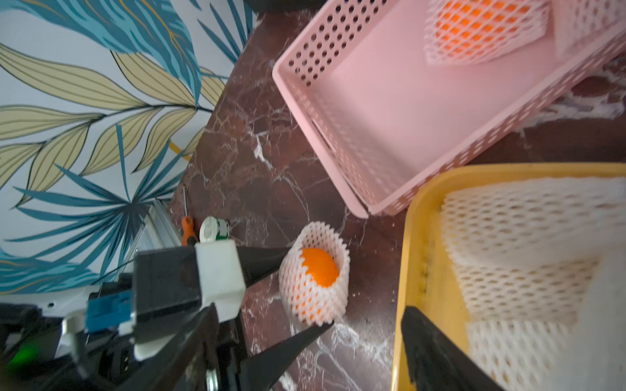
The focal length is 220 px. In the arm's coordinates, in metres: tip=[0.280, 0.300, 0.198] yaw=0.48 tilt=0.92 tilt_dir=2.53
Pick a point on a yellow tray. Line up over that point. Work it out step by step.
Yellow tray: pixel (429, 291)
Where the gripper would land: (394, 289)
Error right in the image ≈ 0.035 m
Error up in the image ≈ 0.001 m
Image right, in the arm's axes = (cos(yaw), sin(yaw)) = (cos(0.48), sin(0.48)) = (0.887, 0.462)
Image up, in the arm's axes = (-sin(yaw), cos(yaw)) = (-0.462, 0.887)
Move = error right × image right + error up × image up = 0.035 × (0.887, 0.462) + 0.001 × (-0.462, 0.887) = (0.031, 0.017) m
Target = tip + move = (0.280, 0.300) + (0.031, 0.017) = (0.311, 0.317) m
Distance to move = √(0.031² + 0.017²) = 0.035 m
Lined up already (within 0.02 m)? 0.035 ≥ 0.02, so no
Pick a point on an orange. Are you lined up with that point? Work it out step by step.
Orange: pixel (322, 270)
Where the gripper would land: (394, 289)
Error right in the image ≈ -0.030 m
Error up in the image ≈ 0.018 m
Image right, in the arm's axes = (cos(yaw), sin(yaw)) = (cos(0.48), sin(0.48)) = (0.887, 0.462)
Image up, in the arm's axes = (-sin(yaw), cos(yaw)) = (-0.462, 0.887)
Move = error right × image right + error up × image up = -0.030 × (0.887, 0.462) + 0.018 × (-0.462, 0.887) = (-0.035, 0.002) m
Target = tip + move = (0.280, 0.300) + (-0.035, 0.002) = (0.245, 0.302) m
Distance to move = √((-0.035)² + 0.002²) = 0.035 m
Lined up (within 0.02 m)? 0.035 ≥ 0.02, so no
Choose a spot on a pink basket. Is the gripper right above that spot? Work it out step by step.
Pink basket: pixel (396, 120)
Where the gripper would land: (394, 289)
Error right in the image ≈ 0.026 m
Error up in the image ≈ 0.194 m
Image right, in the arm's axes = (cos(yaw), sin(yaw)) = (cos(0.48), sin(0.48)) = (0.887, 0.462)
Image up, in the arm's axes = (-sin(yaw), cos(yaw)) = (-0.462, 0.887)
Move = error right × image right + error up × image up = 0.026 × (0.887, 0.462) + 0.194 × (-0.462, 0.887) = (-0.067, 0.184) m
Target = tip + move = (0.280, 0.300) + (-0.067, 0.184) = (0.213, 0.484) m
Distance to move = √((-0.067)² + 0.184²) = 0.196 m
Lined up (within 0.02 m)? 0.196 ≥ 0.02, so no
